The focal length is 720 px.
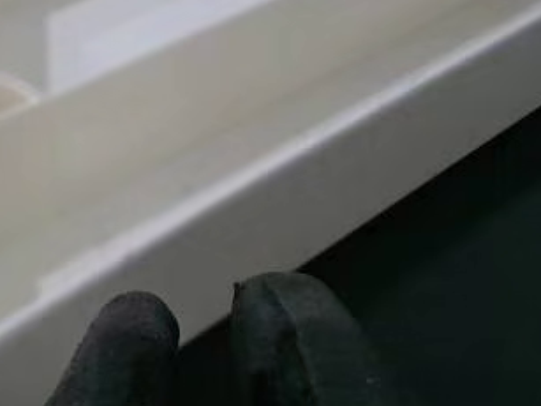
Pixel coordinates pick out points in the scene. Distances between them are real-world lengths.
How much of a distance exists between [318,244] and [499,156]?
6.0 centimetres

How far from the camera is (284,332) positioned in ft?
0.26

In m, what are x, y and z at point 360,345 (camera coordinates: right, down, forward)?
(0.009, 0.015, 0.076)

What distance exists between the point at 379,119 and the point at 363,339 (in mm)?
66

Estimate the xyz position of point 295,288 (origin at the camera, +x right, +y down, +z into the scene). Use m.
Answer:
(0.003, 0.011, 0.088)

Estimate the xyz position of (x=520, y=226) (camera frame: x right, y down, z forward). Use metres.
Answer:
(0.051, 0.005, 0.159)

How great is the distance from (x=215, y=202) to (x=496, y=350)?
60mm

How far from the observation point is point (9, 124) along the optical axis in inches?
5.01

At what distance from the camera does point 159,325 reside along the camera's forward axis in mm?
86

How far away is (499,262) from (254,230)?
0.06m

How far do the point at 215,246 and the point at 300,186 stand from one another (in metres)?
0.02

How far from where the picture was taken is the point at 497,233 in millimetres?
156

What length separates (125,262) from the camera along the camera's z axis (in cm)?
10.4

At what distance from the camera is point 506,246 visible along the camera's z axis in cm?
15.4

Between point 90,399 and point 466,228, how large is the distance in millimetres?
105

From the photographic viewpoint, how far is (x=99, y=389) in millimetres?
71

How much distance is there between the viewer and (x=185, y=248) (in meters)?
0.11

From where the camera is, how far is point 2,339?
89 millimetres
